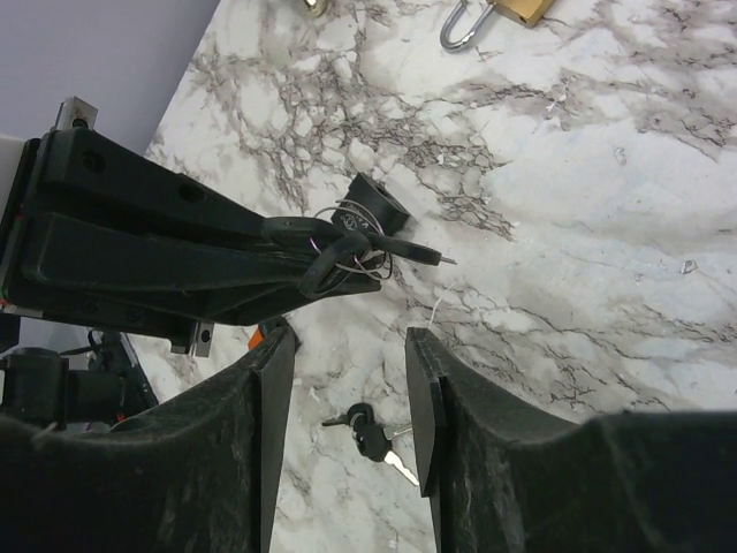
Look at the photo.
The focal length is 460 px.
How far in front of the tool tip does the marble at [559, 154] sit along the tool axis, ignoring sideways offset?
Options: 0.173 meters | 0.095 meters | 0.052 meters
0.173 meters
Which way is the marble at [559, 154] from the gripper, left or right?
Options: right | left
right
